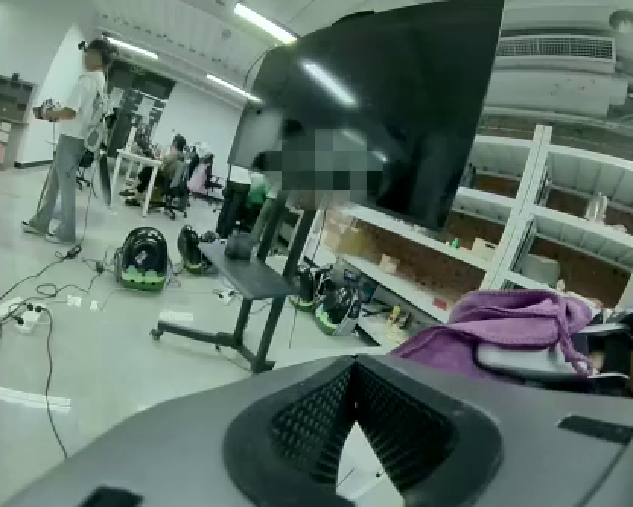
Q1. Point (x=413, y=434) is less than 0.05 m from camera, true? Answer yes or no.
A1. no

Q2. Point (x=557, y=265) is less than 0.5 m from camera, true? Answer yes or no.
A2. no

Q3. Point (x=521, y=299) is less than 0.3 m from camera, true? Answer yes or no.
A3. yes

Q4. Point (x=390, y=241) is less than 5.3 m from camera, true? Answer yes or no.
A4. yes

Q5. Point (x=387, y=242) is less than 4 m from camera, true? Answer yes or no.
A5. yes

